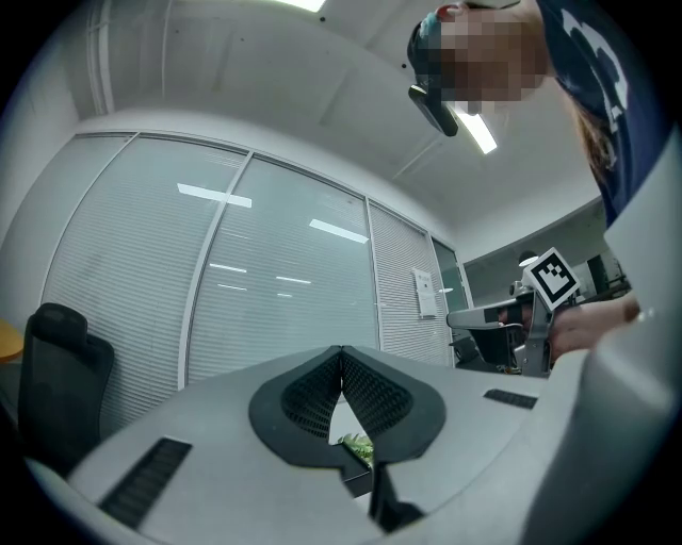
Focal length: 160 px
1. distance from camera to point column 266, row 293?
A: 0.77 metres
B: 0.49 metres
A: 0.77 metres
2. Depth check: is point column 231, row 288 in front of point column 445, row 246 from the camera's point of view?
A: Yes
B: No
A: Yes
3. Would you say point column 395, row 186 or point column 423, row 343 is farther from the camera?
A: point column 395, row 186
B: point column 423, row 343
A: point column 395, row 186
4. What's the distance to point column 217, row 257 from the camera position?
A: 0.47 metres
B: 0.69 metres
B: 0.69 metres
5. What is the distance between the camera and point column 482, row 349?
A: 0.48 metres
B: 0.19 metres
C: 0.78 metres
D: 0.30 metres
B: 0.19 metres
